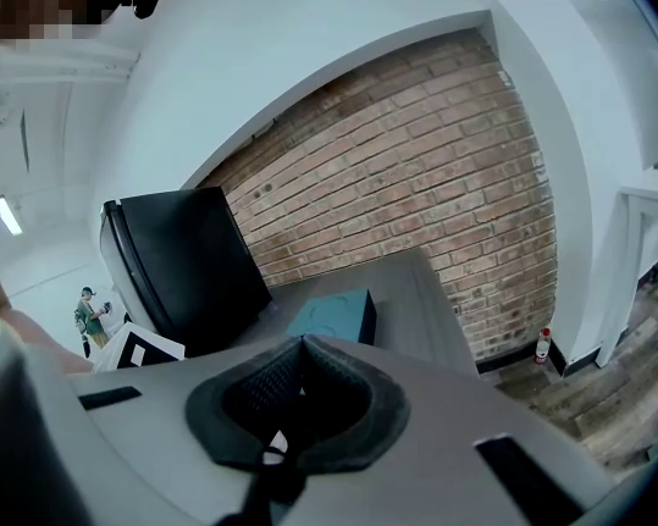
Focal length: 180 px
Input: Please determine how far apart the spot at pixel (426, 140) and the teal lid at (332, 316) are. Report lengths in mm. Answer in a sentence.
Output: In the real scene, the spot at pixel (426, 140) and the teal lid at (332, 316) are separated by 614 mm, point to point.
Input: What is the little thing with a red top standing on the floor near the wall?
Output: It looks like a small bottle with a red cap.
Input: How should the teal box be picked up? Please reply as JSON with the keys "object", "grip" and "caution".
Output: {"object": "teal box", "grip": "hold it firmly by two opposite sides", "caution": "keep it level and don't squeeze hard, in case it has a loose lid or something inside"}
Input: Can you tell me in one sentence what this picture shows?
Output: It's a wide-angle view over a grey surface with a teal box and a black appliance-like object on it, in front of an exposed brick wall set in a white arched recess.
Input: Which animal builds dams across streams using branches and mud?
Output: The beaver
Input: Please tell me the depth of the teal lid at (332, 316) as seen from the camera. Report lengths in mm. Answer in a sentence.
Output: From the lens, the teal lid at (332, 316) is about 338 mm away.
